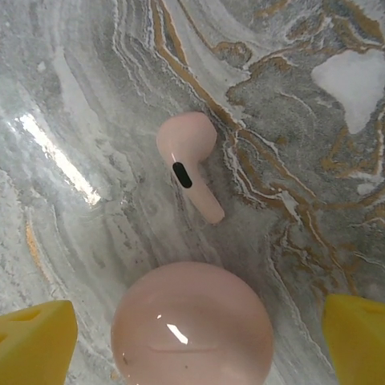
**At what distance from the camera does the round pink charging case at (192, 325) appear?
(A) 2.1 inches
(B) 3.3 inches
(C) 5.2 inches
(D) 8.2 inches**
(B)

